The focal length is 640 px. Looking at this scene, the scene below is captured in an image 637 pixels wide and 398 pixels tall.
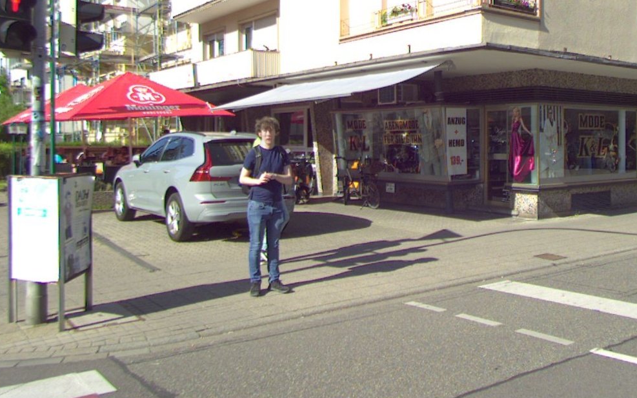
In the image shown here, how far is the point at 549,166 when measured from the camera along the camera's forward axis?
11995 mm

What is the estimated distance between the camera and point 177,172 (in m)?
10.0

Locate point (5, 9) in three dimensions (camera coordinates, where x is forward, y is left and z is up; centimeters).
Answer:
(555, 261, 154)

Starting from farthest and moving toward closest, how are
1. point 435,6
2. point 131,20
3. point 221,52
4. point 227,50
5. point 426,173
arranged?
point 131,20
point 221,52
point 227,50
point 426,173
point 435,6

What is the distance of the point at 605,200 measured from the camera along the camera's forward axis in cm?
1336

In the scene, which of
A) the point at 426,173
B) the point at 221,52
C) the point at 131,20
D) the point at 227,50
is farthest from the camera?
the point at 131,20

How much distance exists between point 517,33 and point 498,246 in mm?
4349

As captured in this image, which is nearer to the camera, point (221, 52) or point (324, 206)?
point (324, 206)

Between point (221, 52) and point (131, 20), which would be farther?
point (131, 20)

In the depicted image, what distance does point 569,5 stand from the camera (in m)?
12.3

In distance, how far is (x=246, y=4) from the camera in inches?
858

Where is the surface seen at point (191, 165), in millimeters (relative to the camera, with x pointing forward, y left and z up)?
(9806, 1876, 493)

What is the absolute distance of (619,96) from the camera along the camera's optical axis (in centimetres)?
1343

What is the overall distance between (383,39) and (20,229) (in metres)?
9.07

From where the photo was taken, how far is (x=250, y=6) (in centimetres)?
2185

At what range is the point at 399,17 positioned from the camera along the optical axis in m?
12.9

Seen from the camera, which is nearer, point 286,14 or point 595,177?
point 595,177

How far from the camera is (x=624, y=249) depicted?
9004 mm

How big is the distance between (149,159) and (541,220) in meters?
7.32

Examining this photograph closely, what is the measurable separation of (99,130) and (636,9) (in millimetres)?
21149

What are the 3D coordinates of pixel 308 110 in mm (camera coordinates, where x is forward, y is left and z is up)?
(19353, 294, 2575)

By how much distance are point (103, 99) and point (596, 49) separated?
11.2 meters

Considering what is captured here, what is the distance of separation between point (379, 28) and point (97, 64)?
66.7 feet
